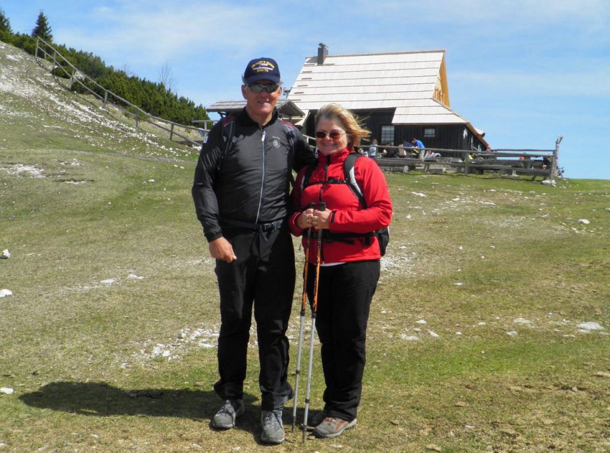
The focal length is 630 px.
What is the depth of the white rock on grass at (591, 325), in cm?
676.2
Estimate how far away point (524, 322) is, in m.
6.98
